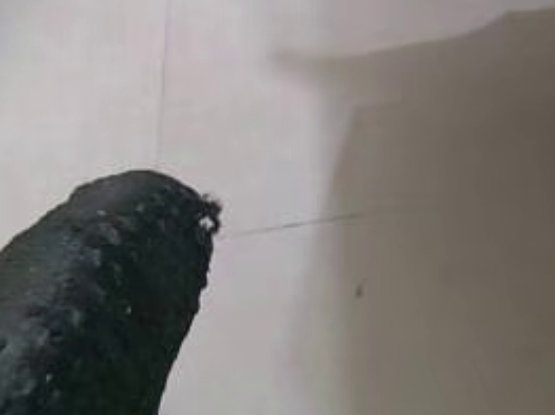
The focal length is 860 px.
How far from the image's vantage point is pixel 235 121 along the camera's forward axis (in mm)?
1104

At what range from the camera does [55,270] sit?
3.06 inches

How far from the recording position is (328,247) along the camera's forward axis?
968mm

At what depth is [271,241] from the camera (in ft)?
3.233

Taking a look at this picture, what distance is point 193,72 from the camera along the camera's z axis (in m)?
1.174

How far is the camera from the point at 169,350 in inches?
3.63

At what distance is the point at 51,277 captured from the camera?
0.252 feet

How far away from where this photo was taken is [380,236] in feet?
3.151

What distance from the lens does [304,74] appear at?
113.4 cm
